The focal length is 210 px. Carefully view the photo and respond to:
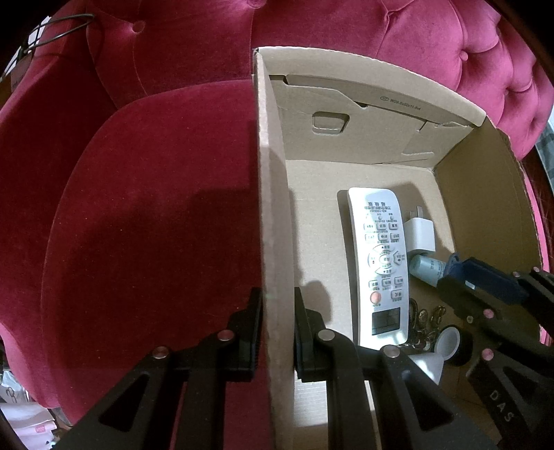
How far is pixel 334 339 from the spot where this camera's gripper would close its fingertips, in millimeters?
61

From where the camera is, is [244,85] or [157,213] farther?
[244,85]

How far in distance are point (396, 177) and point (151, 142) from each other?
28.8 cm

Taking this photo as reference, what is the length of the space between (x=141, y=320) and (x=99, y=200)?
15.0 cm

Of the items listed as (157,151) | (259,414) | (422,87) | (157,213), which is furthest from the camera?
(157,151)

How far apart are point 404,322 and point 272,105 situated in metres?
0.180

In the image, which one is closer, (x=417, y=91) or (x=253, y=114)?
(x=417, y=91)

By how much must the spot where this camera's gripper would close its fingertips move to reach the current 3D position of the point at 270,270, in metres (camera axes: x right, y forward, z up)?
(0.000, -0.072, 0.026)

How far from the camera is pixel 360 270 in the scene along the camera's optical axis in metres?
0.150

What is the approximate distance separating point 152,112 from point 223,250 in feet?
0.812

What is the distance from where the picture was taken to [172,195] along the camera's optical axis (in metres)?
0.188

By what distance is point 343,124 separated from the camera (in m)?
0.152

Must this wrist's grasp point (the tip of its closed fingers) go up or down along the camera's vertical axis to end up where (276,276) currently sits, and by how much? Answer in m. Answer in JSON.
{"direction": "up", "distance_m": 0.024}

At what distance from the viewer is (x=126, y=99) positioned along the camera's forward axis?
0.844ft

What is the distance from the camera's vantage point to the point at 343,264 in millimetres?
171

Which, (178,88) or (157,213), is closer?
(157,213)

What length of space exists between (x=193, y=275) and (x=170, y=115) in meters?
0.221

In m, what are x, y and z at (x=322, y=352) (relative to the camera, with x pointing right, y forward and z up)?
(0.019, 0.074, -0.044)

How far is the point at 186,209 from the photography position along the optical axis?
18.3cm

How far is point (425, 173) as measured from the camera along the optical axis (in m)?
0.201

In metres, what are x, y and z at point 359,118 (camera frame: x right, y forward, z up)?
(0.070, 0.143, 0.097)

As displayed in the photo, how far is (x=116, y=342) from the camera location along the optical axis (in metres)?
0.143

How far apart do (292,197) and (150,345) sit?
0.594 ft

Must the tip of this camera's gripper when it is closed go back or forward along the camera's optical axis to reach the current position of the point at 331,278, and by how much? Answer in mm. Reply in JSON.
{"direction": "forward", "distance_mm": 37}

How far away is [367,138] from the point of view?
0.541 ft

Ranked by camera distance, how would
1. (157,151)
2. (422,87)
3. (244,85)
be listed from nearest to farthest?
(422,87) → (157,151) → (244,85)

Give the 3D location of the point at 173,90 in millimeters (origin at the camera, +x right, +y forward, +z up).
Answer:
(-162, 260, 244)
